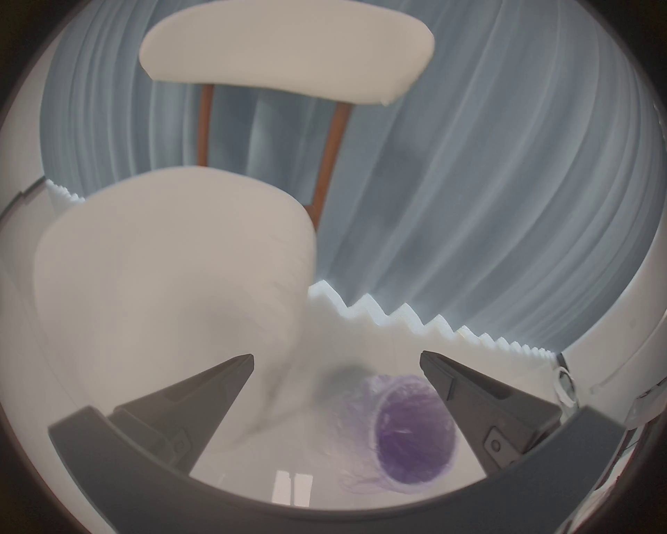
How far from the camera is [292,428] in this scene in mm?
373

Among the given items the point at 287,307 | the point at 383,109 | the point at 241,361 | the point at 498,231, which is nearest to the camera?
the point at 241,361

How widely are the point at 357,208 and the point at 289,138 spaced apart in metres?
0.281

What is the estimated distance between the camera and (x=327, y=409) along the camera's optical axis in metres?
0.438

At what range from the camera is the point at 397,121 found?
358mm

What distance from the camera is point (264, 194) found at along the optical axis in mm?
268

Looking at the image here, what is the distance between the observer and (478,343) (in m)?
0.813

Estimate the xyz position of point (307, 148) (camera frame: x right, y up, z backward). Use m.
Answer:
(-0.071, 0.323, -0.430)

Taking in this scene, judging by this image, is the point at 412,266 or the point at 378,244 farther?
the point at 412,266

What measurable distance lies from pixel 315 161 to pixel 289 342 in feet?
1.536

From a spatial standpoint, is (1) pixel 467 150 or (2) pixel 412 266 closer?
(1) pixel 467 150

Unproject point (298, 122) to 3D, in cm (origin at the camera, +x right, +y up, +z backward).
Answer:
(-8.9, 36.8, -37.7)

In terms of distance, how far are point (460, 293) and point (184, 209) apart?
0.813 meters

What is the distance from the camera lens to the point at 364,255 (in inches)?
22.24

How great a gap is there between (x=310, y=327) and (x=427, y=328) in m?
0.570

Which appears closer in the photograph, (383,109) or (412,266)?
(383,109)

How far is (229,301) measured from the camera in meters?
0.128

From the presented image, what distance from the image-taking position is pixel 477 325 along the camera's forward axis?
30.81 inches

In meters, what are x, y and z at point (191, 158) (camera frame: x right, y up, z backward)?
(-0.397, 0.306, -0.370)

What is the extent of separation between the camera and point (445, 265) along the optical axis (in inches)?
24.84

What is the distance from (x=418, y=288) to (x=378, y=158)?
443 millimetres

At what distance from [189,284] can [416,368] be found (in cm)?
77.1

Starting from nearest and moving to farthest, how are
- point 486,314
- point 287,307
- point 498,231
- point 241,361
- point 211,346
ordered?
point 241,361 < point 211,346 < point 287,307 < point 498,231 < point 486,314
